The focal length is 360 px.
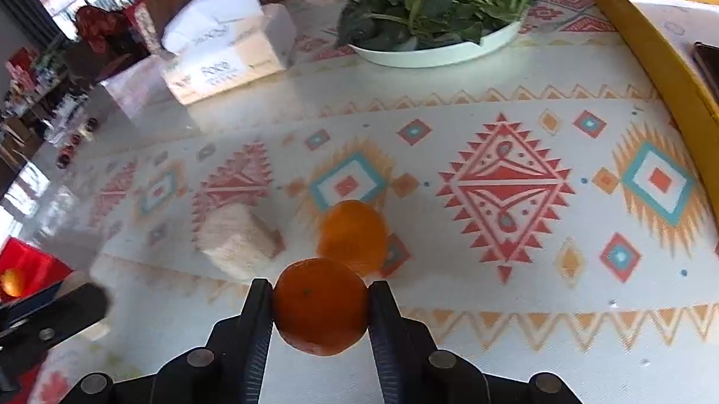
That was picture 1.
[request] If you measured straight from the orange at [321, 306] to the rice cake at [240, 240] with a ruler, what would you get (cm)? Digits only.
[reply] 8.5
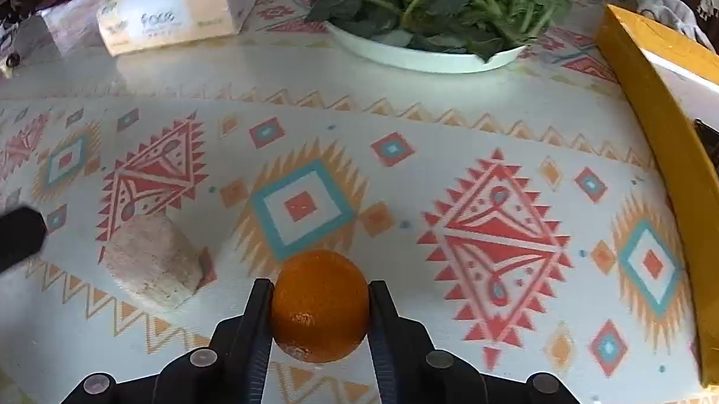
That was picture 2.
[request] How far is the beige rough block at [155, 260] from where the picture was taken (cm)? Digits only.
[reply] 12.2
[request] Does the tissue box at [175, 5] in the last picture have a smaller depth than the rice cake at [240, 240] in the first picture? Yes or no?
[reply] No
